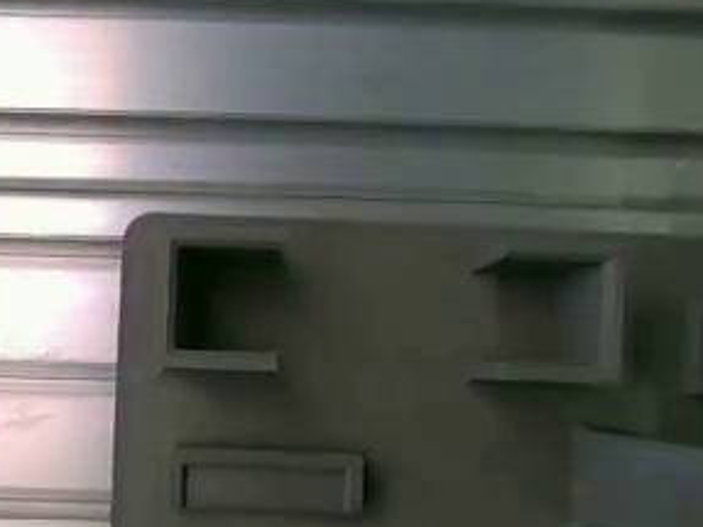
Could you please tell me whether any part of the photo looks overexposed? Yes, the left side is washed out by bright glare.
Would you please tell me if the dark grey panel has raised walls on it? Yes, the panel has several raised walls forming open and closed rectangular shapes.
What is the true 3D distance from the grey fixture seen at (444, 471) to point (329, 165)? Roughly 10.3 cm
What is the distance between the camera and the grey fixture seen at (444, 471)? Roughly 30.2 cm
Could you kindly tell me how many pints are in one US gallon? Eight pints.
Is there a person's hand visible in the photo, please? No, there isn't.
